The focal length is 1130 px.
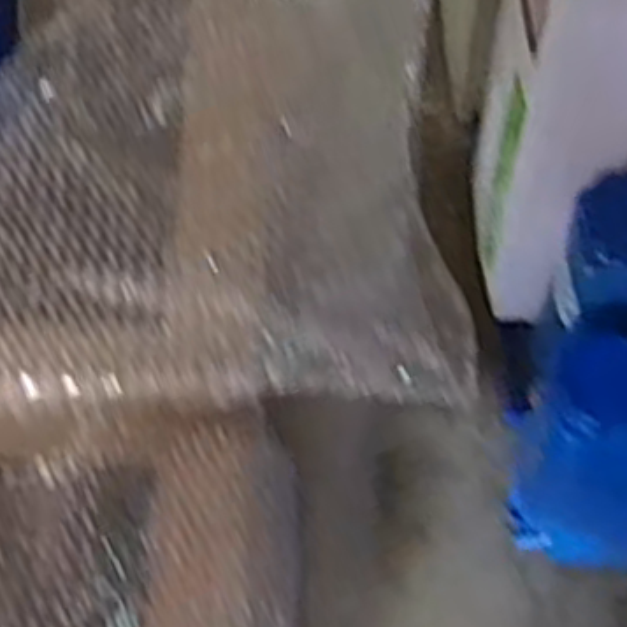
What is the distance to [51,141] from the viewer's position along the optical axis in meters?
0.629

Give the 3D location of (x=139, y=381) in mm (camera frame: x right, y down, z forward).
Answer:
(-85, 34, 556)

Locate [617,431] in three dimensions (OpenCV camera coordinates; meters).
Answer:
(0.354, 0.137, 1.292)

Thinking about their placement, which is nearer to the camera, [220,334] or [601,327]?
[220,334]

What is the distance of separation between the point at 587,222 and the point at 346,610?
1.966 ft

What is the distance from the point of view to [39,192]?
0.611 metres

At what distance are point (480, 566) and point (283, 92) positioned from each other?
3.373 feet

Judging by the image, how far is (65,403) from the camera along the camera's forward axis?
1.803 ft

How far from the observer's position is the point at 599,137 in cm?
138.9

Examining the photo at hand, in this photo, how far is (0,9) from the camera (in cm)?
65.1

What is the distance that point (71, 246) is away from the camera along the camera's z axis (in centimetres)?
59.3

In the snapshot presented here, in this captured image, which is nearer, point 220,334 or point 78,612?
point 78,612

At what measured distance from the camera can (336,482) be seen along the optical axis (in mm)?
1556

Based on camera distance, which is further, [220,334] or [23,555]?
[220,334]

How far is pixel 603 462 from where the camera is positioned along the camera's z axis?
1.315 meters

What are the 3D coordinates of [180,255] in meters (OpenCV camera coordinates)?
(-0.068, -0.029, 0.586)

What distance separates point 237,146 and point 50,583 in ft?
0.860

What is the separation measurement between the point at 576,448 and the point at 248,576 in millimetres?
869

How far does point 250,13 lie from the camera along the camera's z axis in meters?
0.678

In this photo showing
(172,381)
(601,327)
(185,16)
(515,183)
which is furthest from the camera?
(515,183)

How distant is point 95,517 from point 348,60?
1.082 ft

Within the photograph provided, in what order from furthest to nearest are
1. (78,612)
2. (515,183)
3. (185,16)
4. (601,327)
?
(515,183) → (601,327) → (185,16) → (78,612)

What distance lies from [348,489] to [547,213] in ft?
1.532
